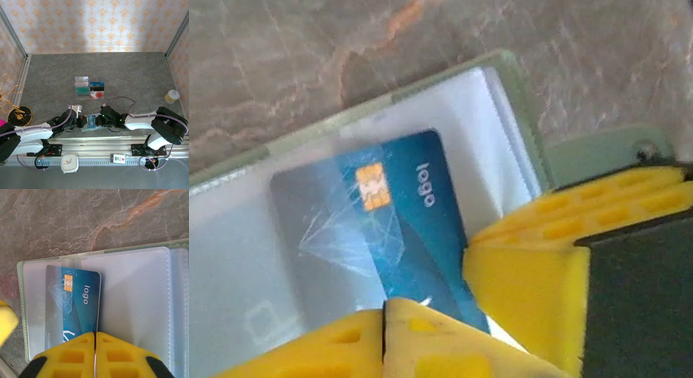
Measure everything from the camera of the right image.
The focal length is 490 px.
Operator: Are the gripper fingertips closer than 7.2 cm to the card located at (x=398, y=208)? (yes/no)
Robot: Yes
